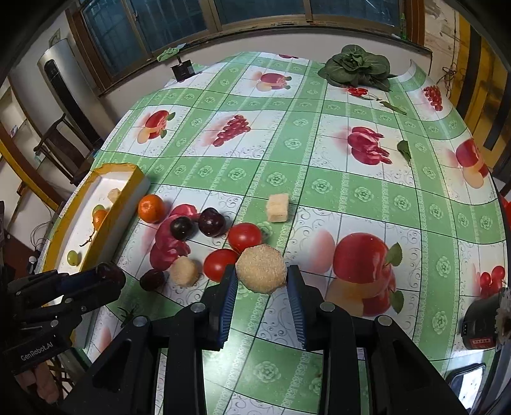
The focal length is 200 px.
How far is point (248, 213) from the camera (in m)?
0.210
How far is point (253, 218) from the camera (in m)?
0.206
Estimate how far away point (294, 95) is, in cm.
33.9
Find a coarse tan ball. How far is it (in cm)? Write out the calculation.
Pixel: (260, 268)
Edge pixels: (254, 245), (267, 294)
Span in pixels = √((267 − 254)² + (294 − 245)²) = 51 px
Real span ≈ 3.2 cm
Depth = focal length × real span ÷ span in pixels = 200 × 3.2 ÷ 51 = 12.5 cm
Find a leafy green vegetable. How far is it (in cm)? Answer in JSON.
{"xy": [356, 66], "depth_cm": 29.3}
